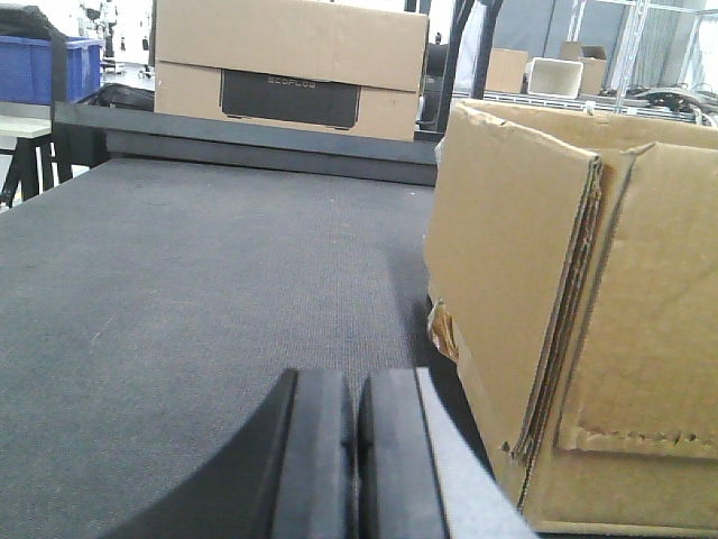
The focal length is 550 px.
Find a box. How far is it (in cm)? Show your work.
Position in the image: (318, 66)
Opposite edges: (158, 48), (421, 77)
Span in pixels = √((421 - 158)² + (77 - 48)²) = 265 px
Physical span ≈ 46.6 cm
Distance = focal length · physical span / span in pixels = 550 · 46.6 / 265 = 96.7 cm
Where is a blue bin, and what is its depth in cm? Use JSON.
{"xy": [26, 58], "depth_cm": 148.7}
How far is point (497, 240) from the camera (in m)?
0.334
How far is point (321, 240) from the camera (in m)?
0.688
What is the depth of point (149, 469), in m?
0.304
